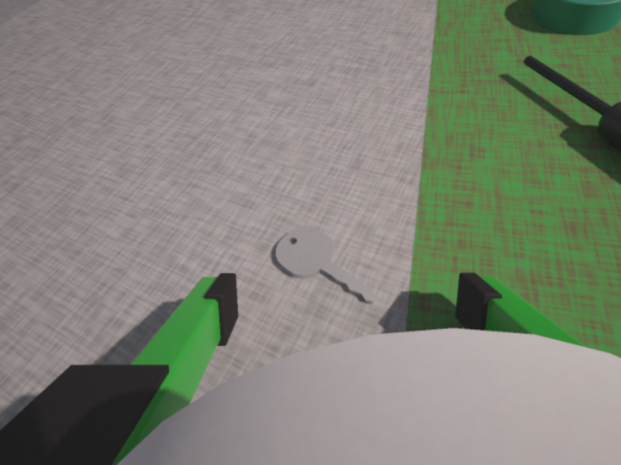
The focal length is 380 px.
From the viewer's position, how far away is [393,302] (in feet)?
0.524

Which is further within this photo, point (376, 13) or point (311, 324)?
point (376, 13)

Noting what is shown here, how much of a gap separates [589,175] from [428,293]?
10.6cm

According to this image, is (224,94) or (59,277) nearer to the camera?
(59,277)

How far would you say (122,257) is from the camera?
19.1 cm

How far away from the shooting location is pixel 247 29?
31.7 cm

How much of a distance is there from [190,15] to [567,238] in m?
0.351

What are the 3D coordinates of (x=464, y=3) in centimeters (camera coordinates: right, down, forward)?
(12.2, -18.1, 29.9)

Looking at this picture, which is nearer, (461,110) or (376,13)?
(461,110)

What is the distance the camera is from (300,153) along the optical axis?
220mm

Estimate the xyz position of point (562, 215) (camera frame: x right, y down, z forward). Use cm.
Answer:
(11.7, -0.8, 17.5)

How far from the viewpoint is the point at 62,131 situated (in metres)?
0.262

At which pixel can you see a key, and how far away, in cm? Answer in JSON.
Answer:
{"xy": [316, 259], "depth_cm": 17.3}

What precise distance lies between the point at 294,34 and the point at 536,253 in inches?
9.60

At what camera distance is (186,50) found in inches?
12.14

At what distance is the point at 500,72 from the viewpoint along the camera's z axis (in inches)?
9.54

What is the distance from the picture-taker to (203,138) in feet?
0.785

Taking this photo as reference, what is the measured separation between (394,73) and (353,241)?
0.459 feet
